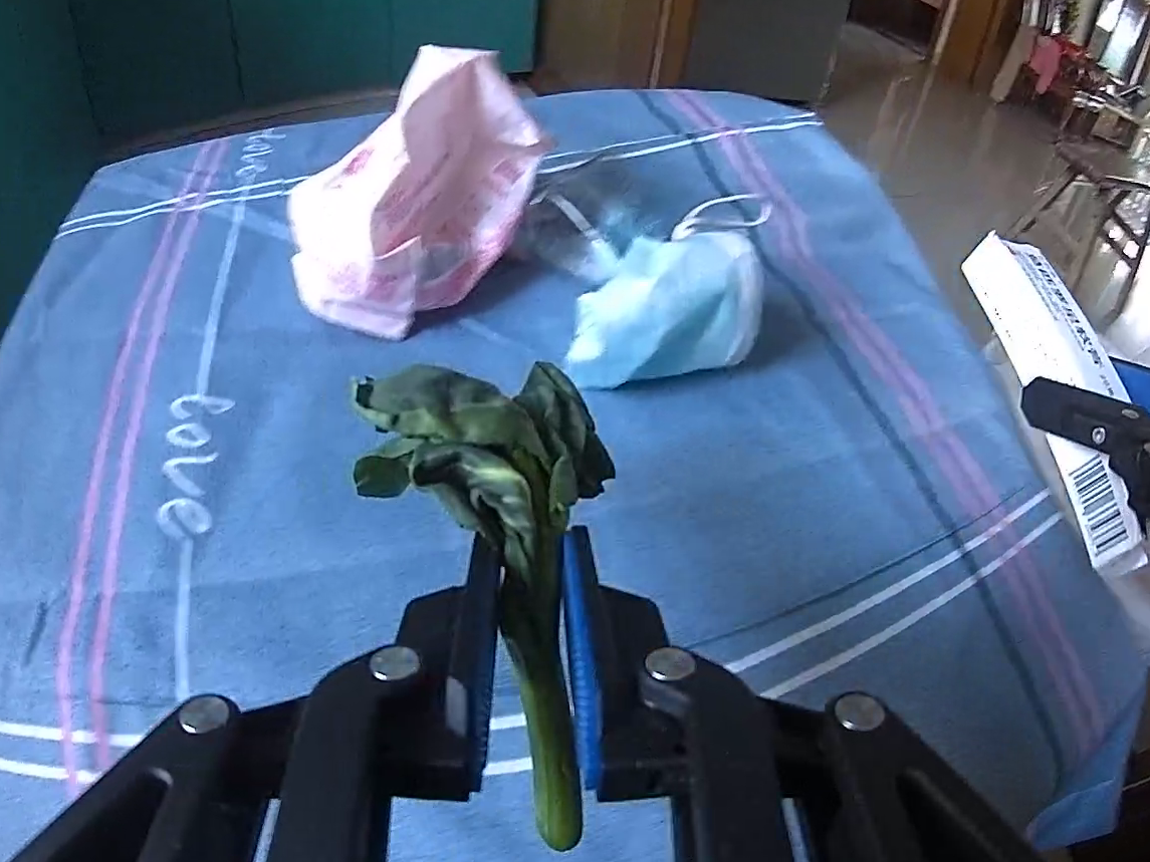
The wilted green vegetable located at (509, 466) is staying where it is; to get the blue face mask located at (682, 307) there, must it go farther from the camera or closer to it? closer
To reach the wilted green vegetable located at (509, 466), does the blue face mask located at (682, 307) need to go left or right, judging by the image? left
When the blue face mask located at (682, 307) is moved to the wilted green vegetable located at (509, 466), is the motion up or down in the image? down
